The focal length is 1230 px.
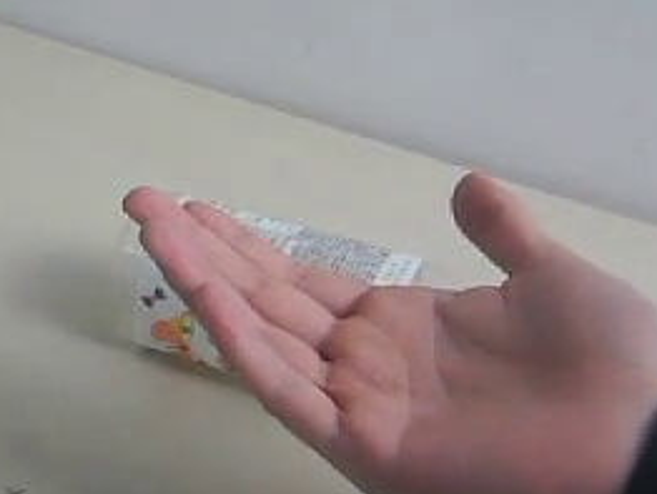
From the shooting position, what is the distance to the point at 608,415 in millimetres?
331

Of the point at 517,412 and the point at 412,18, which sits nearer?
the point at 517,412

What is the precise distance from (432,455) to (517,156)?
0.427m

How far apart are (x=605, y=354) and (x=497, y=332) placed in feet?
0.107

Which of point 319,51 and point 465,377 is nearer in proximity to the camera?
point 465,377

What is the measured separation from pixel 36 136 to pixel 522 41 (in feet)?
0.931

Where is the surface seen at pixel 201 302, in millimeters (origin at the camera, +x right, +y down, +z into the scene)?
(-37, 16, 357)

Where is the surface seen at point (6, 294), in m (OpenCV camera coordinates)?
(-0.153, 0.023, 0.575)

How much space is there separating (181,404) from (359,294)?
157 millimetres

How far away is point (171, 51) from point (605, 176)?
28.9 centimetres

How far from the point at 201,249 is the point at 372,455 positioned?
8.2 cm

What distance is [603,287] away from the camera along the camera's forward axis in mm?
348

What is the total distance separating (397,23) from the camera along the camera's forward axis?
739mm

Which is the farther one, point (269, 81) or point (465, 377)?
point (269, 81)

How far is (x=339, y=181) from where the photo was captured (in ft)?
2.345

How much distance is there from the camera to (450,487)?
1.106 ft

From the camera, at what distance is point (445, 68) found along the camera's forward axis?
73.9 centimetres

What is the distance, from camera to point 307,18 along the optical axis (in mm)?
762

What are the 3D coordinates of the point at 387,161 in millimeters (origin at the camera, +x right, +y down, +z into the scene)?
(34, -51, 744)

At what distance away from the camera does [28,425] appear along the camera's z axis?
497mm

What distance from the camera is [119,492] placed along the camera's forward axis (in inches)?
18.52
